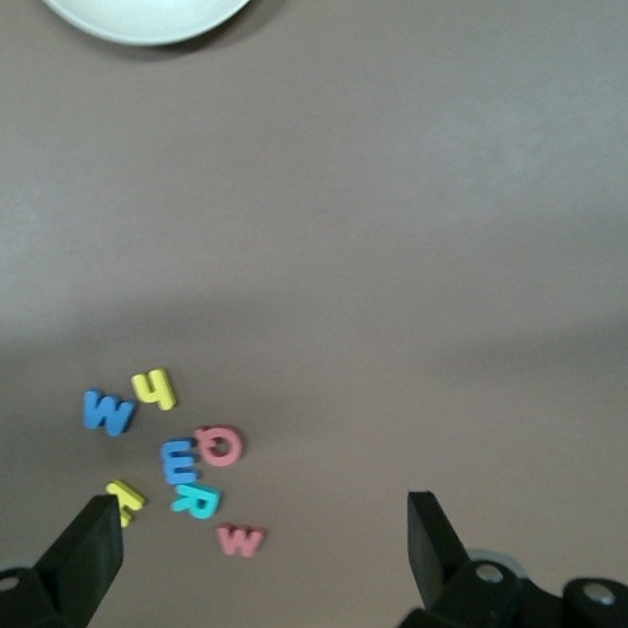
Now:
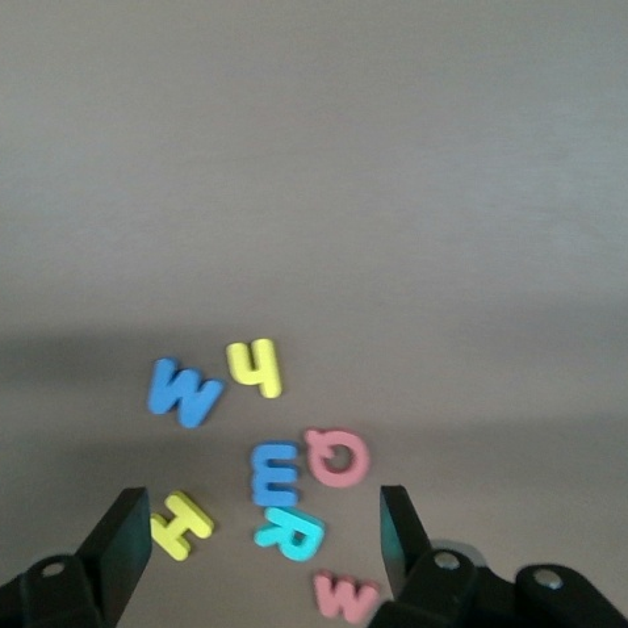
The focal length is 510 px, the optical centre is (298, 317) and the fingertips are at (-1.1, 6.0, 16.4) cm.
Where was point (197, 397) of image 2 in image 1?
[117, 414]
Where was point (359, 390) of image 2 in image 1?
[228, 397]
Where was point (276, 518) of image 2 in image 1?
[184, 491]
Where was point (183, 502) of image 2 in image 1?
[119, 487]
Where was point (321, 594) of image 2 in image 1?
[223, 540]
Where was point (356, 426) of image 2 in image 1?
[229, 423]
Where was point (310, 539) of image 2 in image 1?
[210, 503]
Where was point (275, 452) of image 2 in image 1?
[176, 446]
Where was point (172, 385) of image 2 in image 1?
[98, 408]
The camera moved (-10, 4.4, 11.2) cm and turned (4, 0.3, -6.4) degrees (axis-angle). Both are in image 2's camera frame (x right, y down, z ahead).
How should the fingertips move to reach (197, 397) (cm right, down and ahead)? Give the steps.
Match in image 1: (117, 414)
Lens distortion: small
Corrected for the turn = (117, 414) rotated by (-4, -0.3, 6.4) degrees = (99, 430)
Disparity in x = 99 − 197 = -98 px
Pixels from centre = 99 − 298 = -199 px
Depth = (focal length × move right − pixels from centre × move ahead) ÷ disparity = (510 × (-10) − (-199) × 11.2) ÷ (-98) = (-5100 − (-2228.8)) ÷ (-98) = -2871.2 ÷ (-98) = 29.3 cm
Right of the camera = (x − centre x) × depth ÷ focal length = (197 − 298) × 29.3 ÷ 510 = -5.8 cm
Down from the camera = (y − centre y) × depth ÷ focal length = (397 − 317) × 29.3 ÷ 510 = 4.6 cm
Offset = (right, down, depth) − fingertips = (-5.8, 4.6, 29.3) − (-1.1, 6.0, 16.4) = (-4.7, -1.4, 12.9) cm
Would closing now pinch that exact spot? no
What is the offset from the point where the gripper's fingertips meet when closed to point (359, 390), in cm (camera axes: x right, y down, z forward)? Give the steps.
Match in image 1: (228, 397)
Lens distortion: small
Corrected for the turn = (228, 397) rotated by (-4, -0.3, 6.4) degrees = (214, 425)
Disparity in x = 214 − 359 = -145 px
Pixels from centre = 214 − 298 = -84 px
Depth = (focal length × move right − pixels from centre × move ahead) ÷ disparity = (510 × (-10) − (-84) × 11.2) ÷ (-145) = (-5100 − (-940.8)) ÷ (-145) = -4159.2 ÷ (-145) = 28.7 cm
Right of the camera = (x − centre x) × depth ÷ focal length = (359 − 298) × 28.7 ÷ 510 = 3.4 cm
Down from the camera = (y − centre y) × depth ÷ focal length = (390 − 317) × 28.7 ÷ 510 = 4.1 cm
Offset = (right, down, depth) − fingertips = (3.4, 4.1, 28.7) − (-1.1, 6.0, 16.4) = (4.5, -1.9, 12.3) cm
Would closing now pinch that exact spot? no
